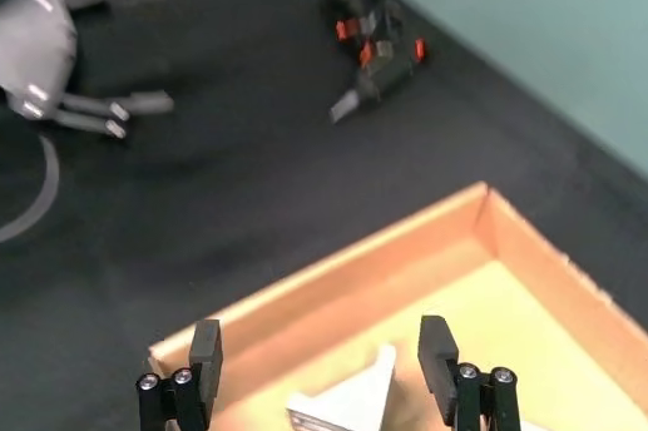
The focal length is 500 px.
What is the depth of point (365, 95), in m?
0.376
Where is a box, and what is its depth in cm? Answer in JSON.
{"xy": [466, 261], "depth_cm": 29.3}
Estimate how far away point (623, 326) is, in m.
0.227
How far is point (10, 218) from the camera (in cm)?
32.8
